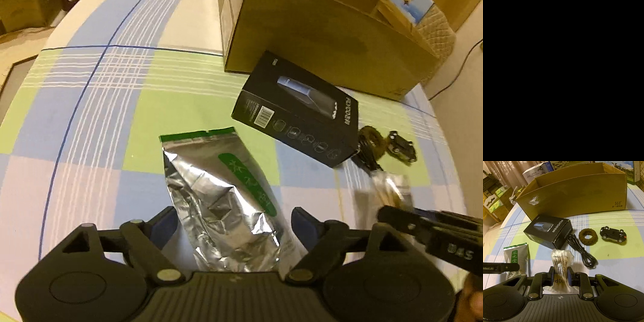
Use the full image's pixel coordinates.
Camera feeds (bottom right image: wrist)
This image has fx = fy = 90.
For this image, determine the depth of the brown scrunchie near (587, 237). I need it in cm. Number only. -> 23.5
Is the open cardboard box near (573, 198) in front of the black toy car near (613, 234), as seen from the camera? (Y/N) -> N.
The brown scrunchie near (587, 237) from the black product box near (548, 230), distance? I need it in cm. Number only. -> 10.3
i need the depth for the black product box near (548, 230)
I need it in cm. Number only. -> 23.1
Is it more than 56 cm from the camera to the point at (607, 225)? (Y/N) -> N.
